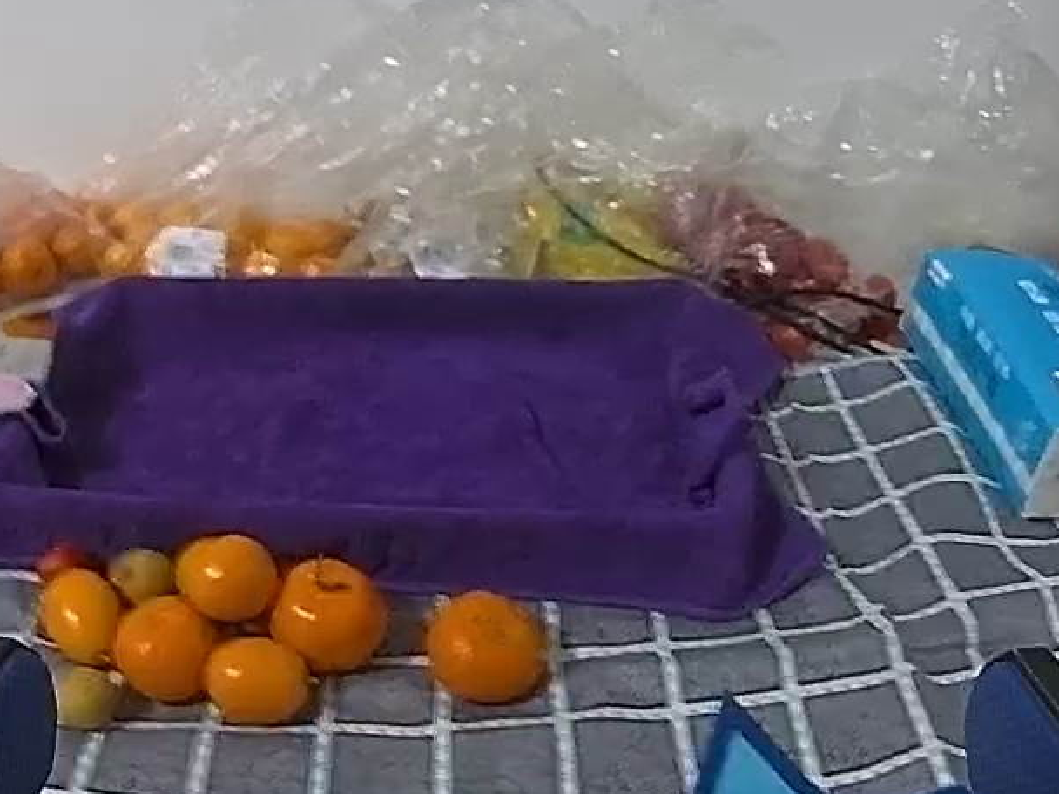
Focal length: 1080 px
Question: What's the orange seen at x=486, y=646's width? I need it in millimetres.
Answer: 43

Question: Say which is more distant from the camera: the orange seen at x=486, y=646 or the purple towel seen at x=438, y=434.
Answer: purple towel

